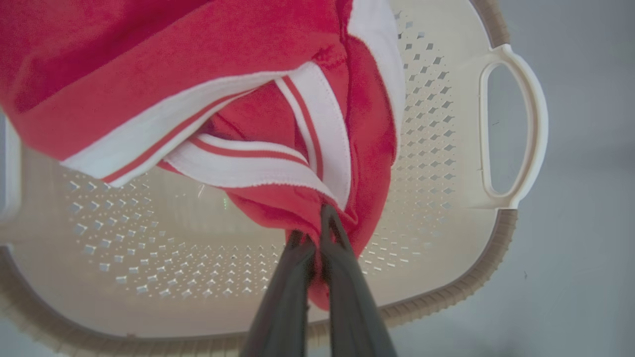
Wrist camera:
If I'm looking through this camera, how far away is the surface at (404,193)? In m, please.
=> 0.209 m
